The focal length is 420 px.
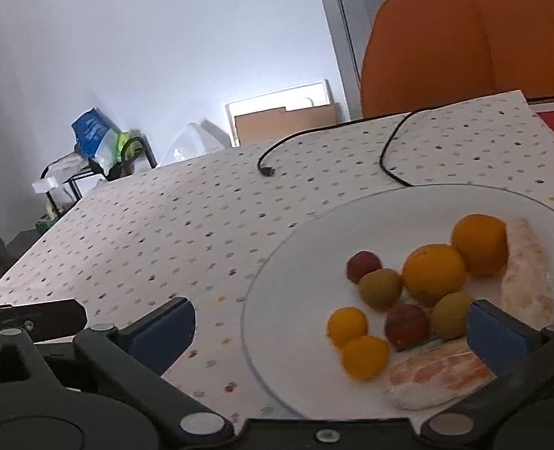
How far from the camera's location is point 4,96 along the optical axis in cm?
207.6

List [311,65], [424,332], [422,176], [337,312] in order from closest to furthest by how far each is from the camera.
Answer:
[424,332]
[337,312]
[422,176]
[311,65]

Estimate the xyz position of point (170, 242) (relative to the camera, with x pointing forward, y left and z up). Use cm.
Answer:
(44.2, 11.4, -1.9)

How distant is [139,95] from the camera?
76.29 inches

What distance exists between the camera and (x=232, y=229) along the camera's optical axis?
42.3 cm

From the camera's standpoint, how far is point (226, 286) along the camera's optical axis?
1.133ft

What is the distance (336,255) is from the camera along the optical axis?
299mm

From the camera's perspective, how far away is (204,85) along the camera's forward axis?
6.066ft

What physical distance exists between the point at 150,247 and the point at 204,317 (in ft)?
0.506

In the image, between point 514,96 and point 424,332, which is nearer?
point 424,332

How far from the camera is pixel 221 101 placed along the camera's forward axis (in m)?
1.874

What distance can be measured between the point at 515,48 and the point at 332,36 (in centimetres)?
111.0

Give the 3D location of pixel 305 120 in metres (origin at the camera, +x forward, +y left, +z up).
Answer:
(1.768, -0.119, 0.446)

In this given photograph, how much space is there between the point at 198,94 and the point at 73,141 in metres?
0.844

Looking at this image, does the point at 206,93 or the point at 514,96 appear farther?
the point at 206,93

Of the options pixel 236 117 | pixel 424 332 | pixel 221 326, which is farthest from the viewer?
pixel 236 117

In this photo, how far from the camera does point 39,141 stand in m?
2.204

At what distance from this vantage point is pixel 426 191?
30.5 centimetres

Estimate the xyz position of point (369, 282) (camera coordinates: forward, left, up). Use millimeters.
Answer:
(259, -57, -36)

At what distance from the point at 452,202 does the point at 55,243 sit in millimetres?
514

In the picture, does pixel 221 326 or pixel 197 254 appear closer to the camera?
pixel 221 326

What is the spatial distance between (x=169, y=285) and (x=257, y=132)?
1.542 metres
